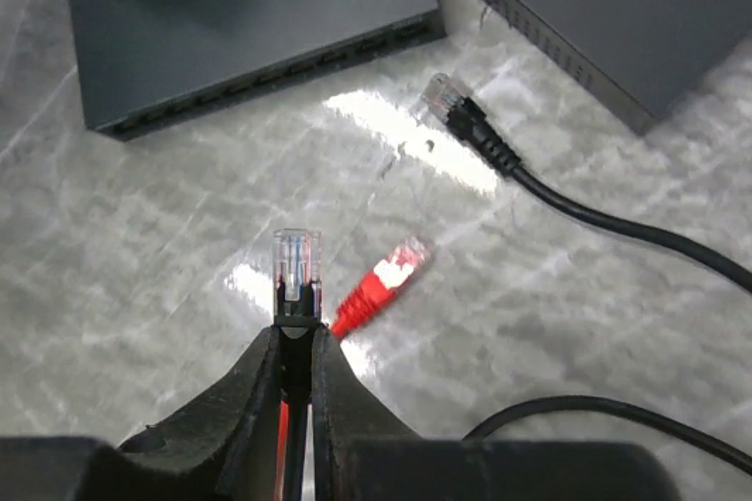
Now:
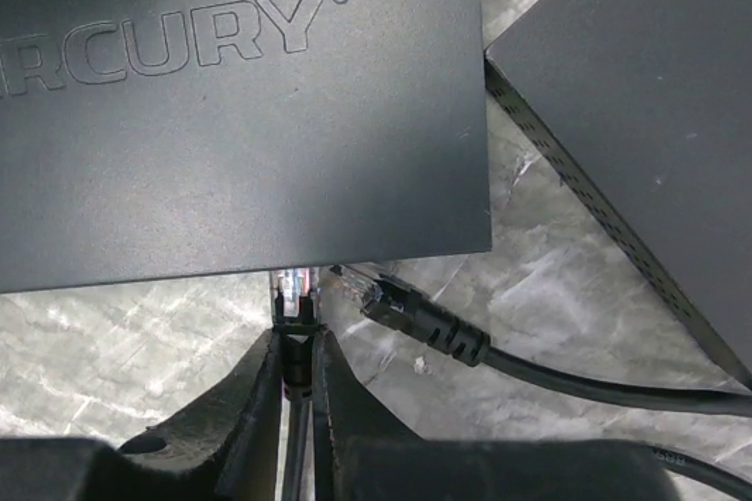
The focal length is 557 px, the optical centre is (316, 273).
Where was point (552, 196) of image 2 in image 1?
[508, 23]
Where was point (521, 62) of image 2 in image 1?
out of view
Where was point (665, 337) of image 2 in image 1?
[595, 110]
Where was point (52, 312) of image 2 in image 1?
[195, 134]
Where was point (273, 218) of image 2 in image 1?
[328, 23]
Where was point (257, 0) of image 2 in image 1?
out of view
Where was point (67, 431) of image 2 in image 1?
[190, 218]
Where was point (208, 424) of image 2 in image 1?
on the gripper
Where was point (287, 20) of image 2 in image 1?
out of view
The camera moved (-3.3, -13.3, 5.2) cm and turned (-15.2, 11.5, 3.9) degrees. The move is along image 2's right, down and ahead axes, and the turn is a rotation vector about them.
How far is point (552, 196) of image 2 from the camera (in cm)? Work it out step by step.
Match in image 1: (508, 23)
Lens distortion: small
Corrected for the turn = (508, 23) rotated by (15.2, -11.5, -3.9) degrees = (387, -176)
Disparity in y = -176 - 196 = -372 px
Pixels from centre = -176 - 273 = -449 px
Depth = (focal length * move down - pixels from centre * move ahead) / disparity = (557 * (-13.3) - (-449) * 5.2) / (-372) = (-7408.1 - (-2334.8)) / (-372) = -5073.3 / (-372) = 13.6 cm
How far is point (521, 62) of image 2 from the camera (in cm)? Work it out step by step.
Match in image 1: out of view, so can't triangulate
Depth by eye ~ 10.5 cm
